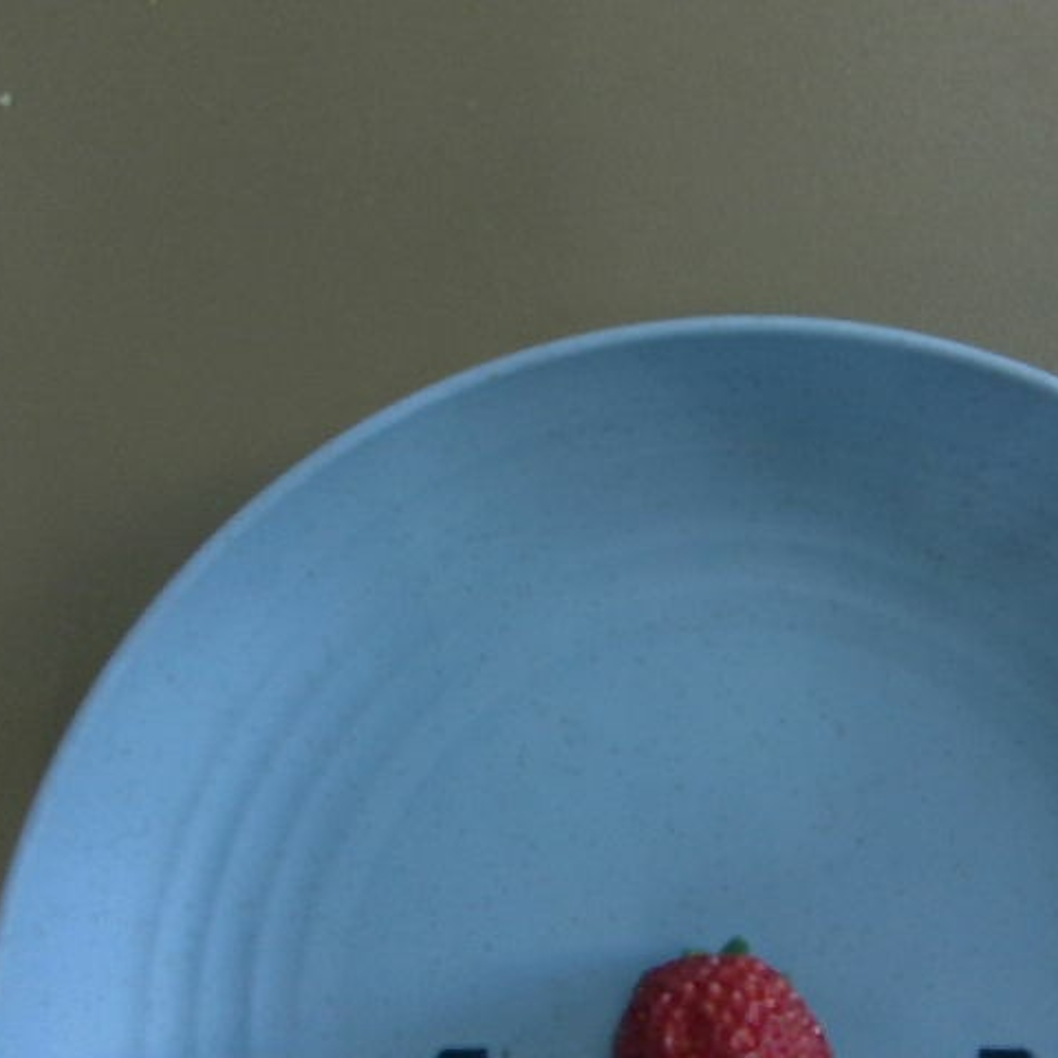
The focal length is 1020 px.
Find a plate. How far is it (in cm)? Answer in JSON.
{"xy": [662, 664], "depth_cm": 17.2}
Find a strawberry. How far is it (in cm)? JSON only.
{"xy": [721, 1012], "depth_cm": 15.8}
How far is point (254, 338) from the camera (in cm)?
18.9
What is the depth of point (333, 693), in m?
0.165
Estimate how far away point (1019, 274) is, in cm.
17.9
